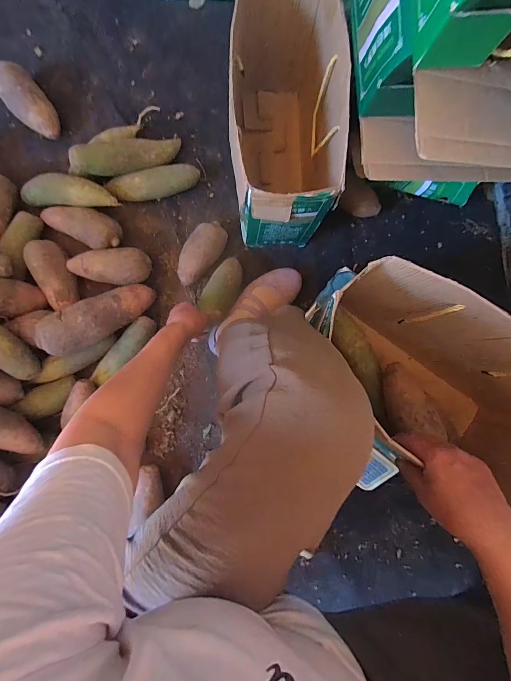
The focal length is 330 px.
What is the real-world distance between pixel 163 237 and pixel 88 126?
28.9cm

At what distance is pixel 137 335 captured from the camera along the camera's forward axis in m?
0.65

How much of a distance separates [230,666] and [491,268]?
0.83m

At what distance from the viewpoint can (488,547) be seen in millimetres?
303

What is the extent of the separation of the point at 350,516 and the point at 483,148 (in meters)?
0.67

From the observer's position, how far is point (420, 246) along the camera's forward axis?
73.5 centimetres

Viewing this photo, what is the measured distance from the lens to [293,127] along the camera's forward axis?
2.313 ft

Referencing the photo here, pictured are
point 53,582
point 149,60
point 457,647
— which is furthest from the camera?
point 149,60

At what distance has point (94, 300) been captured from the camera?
605mm

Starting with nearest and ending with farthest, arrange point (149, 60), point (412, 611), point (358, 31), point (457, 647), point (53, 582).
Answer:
point (53, 582) < point (457, 647) < point (412, 611) < point (358, 31) < point (149, 60)

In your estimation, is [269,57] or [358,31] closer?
[358,31]

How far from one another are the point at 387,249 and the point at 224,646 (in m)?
0.71

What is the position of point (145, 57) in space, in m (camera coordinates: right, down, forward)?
(-0.242, -0.626, 0.695)

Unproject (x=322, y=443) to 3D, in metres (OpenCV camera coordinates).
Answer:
(0.051, 0.077, 0.256)

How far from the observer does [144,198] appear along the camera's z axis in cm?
67.6

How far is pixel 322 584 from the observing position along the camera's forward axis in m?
0.68

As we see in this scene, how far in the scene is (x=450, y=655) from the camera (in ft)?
1.11

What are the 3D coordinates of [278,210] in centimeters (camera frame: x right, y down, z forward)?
(3.7, -20.4, 50.9)

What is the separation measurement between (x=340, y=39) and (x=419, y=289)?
1.313ft

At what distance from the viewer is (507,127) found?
1.255 feet

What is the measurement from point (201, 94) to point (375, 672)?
973 millimetres

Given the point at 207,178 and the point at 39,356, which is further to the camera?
the point at 207,178

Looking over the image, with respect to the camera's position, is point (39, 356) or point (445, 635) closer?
point (445, 635)
